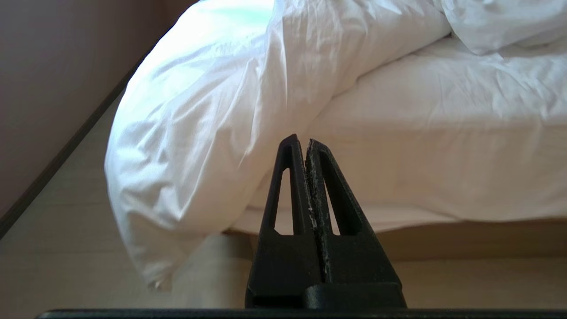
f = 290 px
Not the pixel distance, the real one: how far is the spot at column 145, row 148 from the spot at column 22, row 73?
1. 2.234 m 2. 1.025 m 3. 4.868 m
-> 2
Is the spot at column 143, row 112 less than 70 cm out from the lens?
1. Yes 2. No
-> 1
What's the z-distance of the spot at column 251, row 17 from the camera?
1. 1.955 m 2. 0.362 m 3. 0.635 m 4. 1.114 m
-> 3
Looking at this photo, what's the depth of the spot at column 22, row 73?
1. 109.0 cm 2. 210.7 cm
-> 1
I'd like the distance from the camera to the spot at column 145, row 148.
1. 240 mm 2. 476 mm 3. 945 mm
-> 2
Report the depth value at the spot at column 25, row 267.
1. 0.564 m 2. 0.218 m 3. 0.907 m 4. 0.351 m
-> 3
